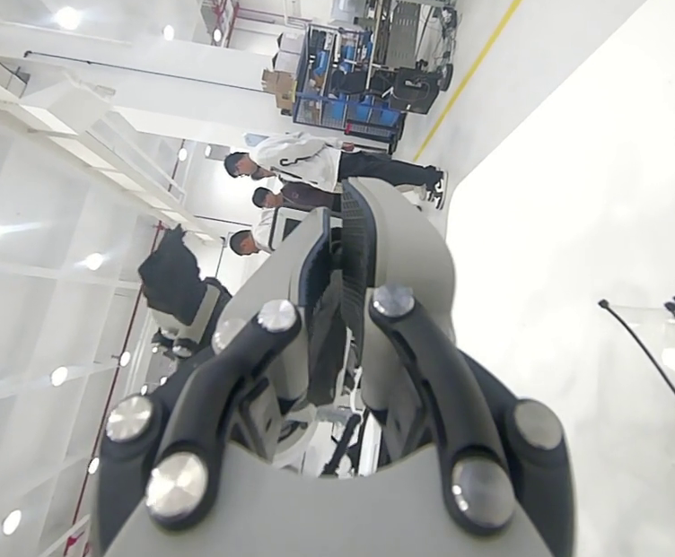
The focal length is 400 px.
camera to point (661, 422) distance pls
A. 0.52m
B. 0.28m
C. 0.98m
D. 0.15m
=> B
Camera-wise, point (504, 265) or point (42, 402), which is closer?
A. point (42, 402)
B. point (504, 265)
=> B
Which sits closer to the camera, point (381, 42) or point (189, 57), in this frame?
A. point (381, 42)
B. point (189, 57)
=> A
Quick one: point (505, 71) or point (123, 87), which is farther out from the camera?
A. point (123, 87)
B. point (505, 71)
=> A
